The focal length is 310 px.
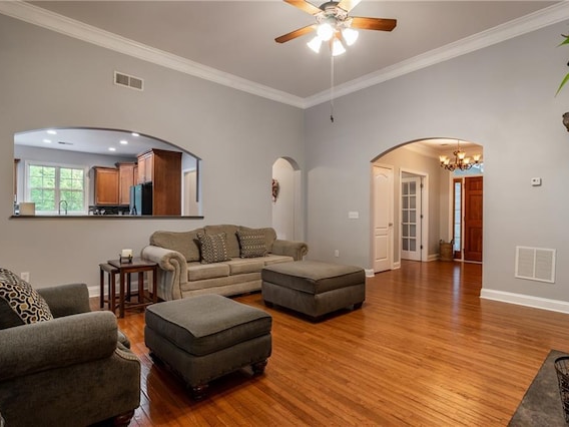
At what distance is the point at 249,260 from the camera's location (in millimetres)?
4781

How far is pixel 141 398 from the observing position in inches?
82.3

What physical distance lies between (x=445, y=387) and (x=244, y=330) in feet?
4.84

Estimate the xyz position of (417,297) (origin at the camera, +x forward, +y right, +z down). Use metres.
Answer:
(4.46, 1.95, 1.23)

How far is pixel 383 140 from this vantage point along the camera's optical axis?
5452 mm

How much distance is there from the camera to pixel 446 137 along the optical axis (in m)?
4.64

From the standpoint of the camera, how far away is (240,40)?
4.41 meters

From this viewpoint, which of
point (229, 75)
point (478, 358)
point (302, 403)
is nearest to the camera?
point (302, 403)

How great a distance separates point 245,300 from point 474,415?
307cm

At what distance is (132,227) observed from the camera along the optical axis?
4.75 metres

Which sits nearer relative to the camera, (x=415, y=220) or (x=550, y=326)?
(x=550, y=326)

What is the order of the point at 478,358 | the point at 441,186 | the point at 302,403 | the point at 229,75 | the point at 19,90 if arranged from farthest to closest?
the point at 441,186 > the point at 229,75 > the point at 19,90 > the point at 478,358 > the point at 302,403

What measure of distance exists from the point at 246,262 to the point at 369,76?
3905mm

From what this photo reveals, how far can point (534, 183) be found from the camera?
12.5 ft

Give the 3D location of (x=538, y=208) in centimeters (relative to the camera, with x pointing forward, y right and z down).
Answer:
(379, 322, -6)

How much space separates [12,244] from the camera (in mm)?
3863

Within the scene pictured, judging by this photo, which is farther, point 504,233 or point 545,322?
point 504,233

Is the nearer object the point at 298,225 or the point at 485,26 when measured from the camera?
the point at 485,26

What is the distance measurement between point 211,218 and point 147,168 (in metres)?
2.96

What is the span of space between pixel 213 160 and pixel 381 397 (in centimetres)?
449

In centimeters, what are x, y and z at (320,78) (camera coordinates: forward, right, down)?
(565, 66, -247)

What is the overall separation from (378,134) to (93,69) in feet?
14.7

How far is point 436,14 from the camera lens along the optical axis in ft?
12.2
